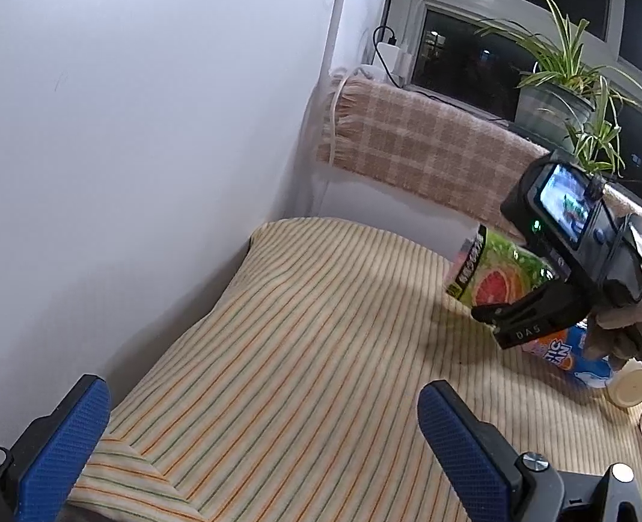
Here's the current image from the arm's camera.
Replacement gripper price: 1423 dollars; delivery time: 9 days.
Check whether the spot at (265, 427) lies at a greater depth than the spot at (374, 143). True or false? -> false
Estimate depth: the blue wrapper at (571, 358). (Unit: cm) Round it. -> 32 cm
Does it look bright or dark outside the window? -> It looks dark outside the window.
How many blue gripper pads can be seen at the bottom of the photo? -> There are two blue gripper pads.
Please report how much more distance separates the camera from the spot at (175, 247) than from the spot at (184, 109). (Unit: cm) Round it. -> 6 cm
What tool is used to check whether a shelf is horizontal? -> A spirit level
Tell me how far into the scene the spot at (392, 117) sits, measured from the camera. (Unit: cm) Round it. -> 49 cm
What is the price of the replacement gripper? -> 1423 dollars
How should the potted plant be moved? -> Hold the pot, keep it upright
